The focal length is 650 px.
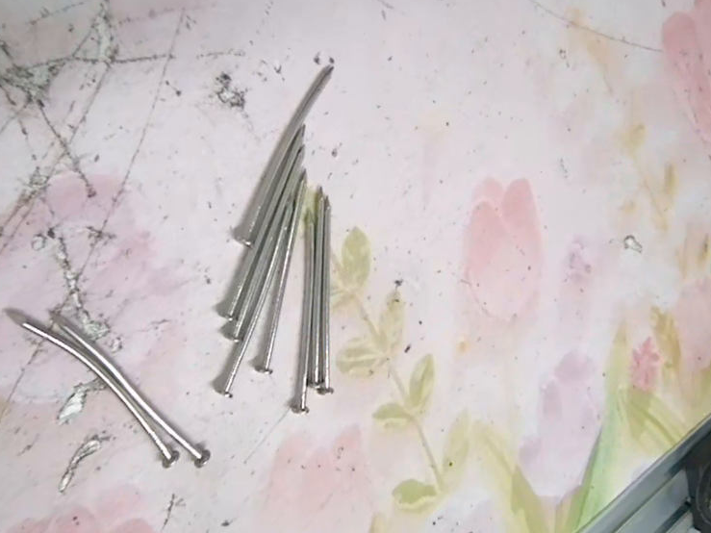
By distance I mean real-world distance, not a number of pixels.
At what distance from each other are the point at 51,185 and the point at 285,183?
0.268 feet

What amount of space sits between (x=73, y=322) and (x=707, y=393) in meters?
0.398

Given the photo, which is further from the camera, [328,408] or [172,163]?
[328,408]

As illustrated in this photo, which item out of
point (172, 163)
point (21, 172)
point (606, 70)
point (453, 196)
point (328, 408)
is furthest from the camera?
point (606, 70)

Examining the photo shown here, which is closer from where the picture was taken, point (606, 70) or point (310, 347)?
point (310, 347)

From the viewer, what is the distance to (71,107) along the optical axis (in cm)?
20.7

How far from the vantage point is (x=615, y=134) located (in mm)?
353

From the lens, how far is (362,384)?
0.280m

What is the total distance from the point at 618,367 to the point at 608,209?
8.8cm

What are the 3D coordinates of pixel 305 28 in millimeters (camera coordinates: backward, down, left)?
(-247, -86, 19)

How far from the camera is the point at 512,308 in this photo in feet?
1.064

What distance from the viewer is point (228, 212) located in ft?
0.783

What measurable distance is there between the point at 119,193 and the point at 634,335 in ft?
0.986

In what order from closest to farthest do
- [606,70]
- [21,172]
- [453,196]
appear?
[21,172] < [453,196] < [606,70]

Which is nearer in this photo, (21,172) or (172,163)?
(21,172)

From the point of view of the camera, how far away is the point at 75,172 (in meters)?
0.210

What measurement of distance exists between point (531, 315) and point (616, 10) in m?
0.161

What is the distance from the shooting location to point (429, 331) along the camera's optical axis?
29.7cm

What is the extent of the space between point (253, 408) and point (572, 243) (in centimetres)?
19.0

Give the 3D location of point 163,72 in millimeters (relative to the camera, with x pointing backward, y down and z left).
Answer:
(-221, -62, 66)

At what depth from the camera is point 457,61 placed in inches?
11.33

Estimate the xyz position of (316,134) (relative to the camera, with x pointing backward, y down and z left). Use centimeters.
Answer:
(-25.4, -4.9, 1.5)

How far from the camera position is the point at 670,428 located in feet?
1.355
